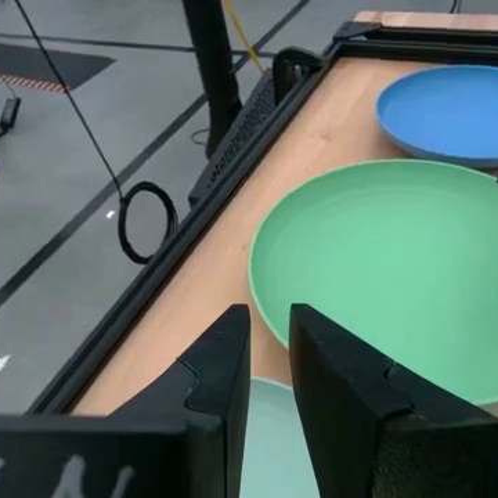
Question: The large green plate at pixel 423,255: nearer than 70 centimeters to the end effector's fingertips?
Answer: yes

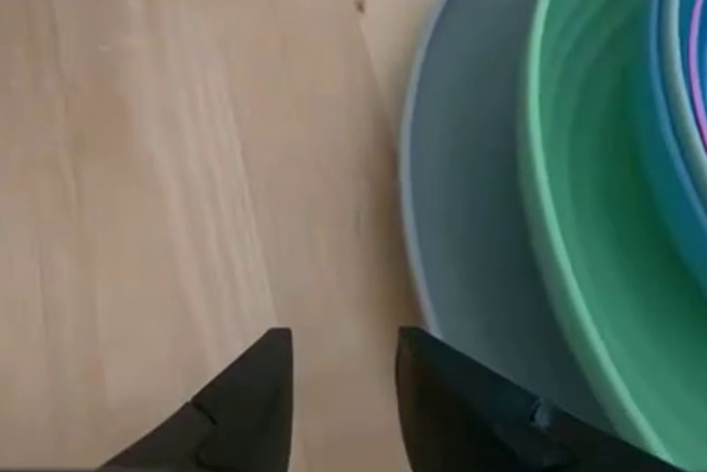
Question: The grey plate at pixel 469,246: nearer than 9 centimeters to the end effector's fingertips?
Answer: yes

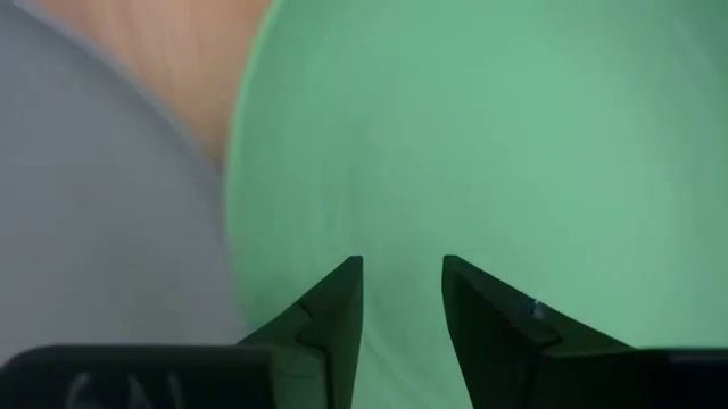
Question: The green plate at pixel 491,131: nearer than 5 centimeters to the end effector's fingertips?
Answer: no

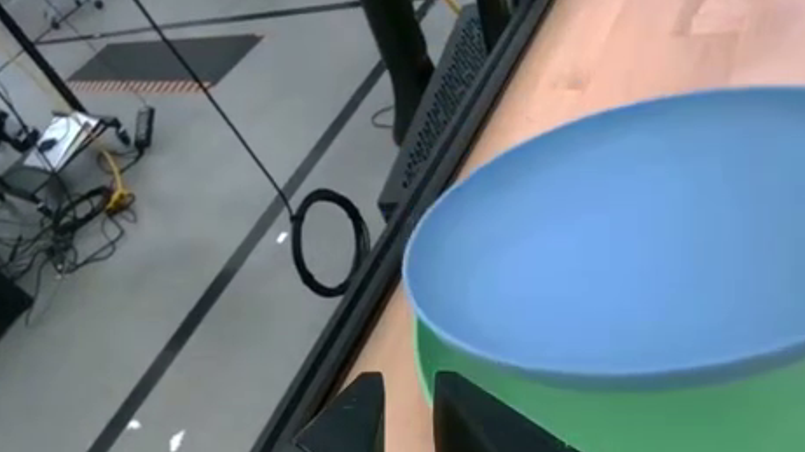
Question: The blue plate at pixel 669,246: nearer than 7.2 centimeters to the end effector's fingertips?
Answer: no

